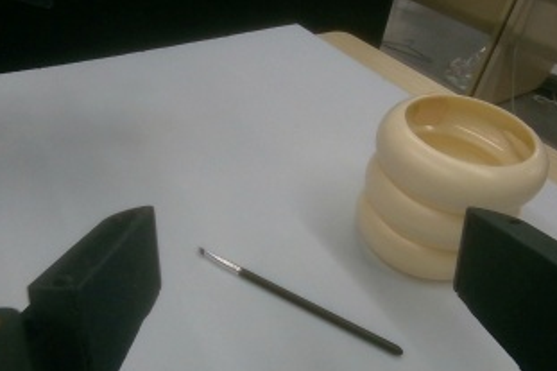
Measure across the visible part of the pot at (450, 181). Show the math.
Real size ≈ 12.7 cm
Edges: (369, 245), (504, 111)
Size in the image = √((504 - 369)² + (245 - 111)²) = 190 px
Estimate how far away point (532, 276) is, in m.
0.075
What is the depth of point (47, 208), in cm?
30.2
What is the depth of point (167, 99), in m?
0.428
